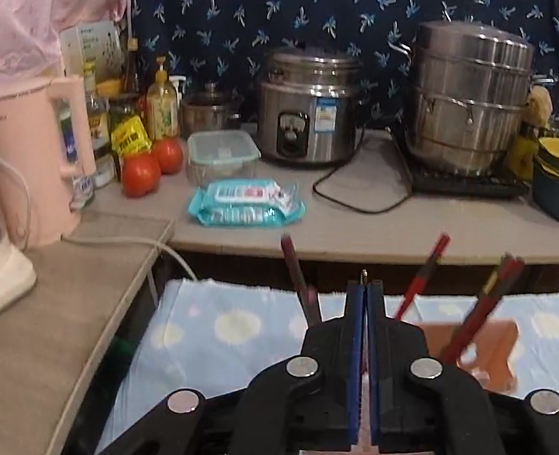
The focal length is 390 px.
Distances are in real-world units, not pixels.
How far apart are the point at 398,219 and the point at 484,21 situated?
69.6 centimetres

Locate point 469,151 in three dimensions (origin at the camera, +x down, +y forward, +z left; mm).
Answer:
(-157, 720, -391)

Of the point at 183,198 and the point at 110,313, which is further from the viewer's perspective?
the point at 183,198

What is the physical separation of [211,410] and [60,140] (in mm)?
589

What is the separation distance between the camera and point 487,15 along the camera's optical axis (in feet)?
2.826

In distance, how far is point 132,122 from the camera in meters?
0.878

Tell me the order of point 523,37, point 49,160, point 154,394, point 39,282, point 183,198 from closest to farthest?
1. point 154,394
2. point 39,282
3. point 49,160
4. point 183,198
5. point 523,37

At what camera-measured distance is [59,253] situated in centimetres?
53.7

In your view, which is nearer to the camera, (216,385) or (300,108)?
(216,385)

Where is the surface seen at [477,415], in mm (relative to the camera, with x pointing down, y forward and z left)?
(36, 59, -35)

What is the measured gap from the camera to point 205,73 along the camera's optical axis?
1.107 metres

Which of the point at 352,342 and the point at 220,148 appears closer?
the point at 352,342

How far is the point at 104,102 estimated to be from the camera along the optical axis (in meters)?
0.859

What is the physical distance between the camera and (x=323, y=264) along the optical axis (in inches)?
25.09

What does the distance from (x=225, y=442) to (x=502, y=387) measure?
0.317 metres

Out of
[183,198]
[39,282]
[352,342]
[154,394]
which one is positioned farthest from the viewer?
[183,198]

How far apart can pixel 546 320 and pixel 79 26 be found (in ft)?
3.953

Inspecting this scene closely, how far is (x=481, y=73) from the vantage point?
24.73 inches

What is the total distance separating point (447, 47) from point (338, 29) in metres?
0.403

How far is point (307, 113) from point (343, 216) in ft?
0.820

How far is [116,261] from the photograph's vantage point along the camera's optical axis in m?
0.531

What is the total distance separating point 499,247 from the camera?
61.1 cm

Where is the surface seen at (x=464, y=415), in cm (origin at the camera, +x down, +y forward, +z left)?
(3.6, 6.0, -3.2)
